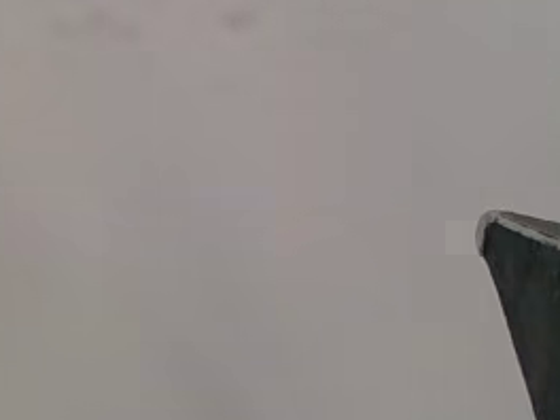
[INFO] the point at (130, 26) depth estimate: 19.5 cm
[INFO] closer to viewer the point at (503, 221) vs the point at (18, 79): the point at (503, 221)
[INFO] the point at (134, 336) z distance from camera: 16.0 cm
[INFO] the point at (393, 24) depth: 21.5 cm
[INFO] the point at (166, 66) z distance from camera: 19.3 cm
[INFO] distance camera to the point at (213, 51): 19.8 cm
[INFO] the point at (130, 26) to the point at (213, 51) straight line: 2.1 cm
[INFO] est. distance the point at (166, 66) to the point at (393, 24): 6.1 cm
